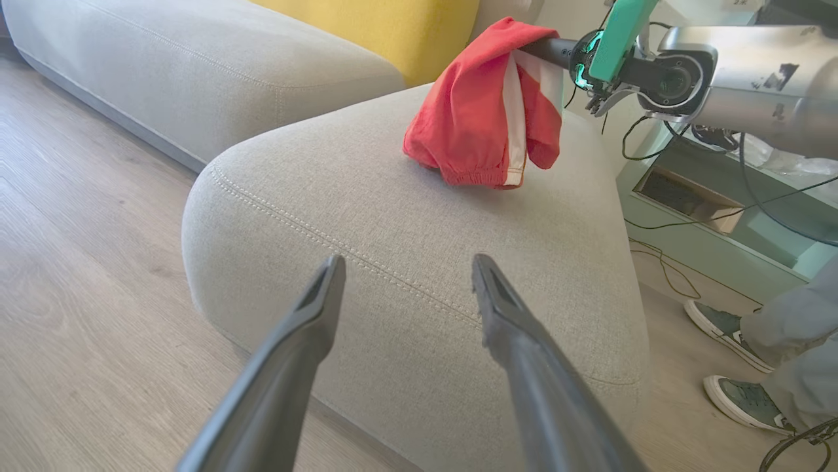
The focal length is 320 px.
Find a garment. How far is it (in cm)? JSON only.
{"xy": [487, 122], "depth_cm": 31.4}
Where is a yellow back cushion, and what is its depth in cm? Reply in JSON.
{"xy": [414, 31], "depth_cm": 94.7}
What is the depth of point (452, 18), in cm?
96.9
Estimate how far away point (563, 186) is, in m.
0.47
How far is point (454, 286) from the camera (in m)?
0.29
